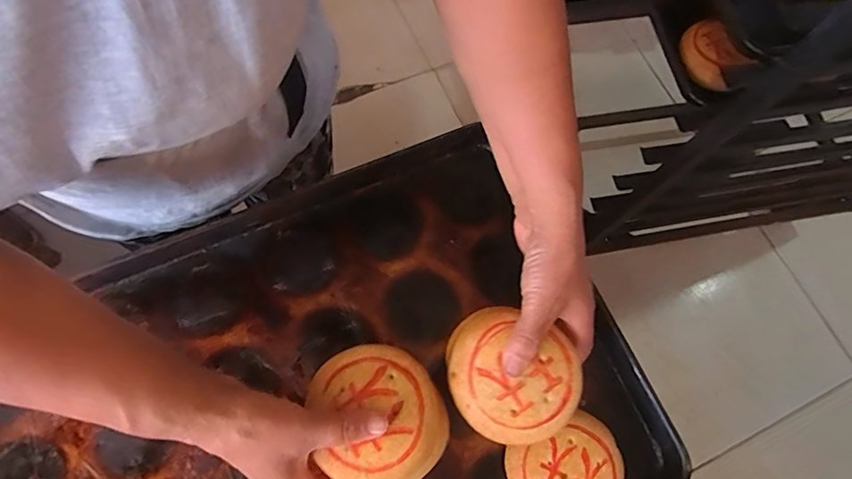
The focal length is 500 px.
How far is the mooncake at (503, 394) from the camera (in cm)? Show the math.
Edge pixels: (512, 307), (512, 445)
True span ≈ 10.7 cm
Apparent span = 445 - 307 = 138 px
Depth = focal length × true span / apparent span = 500 × 10.7 / 138 = 38.8 cm
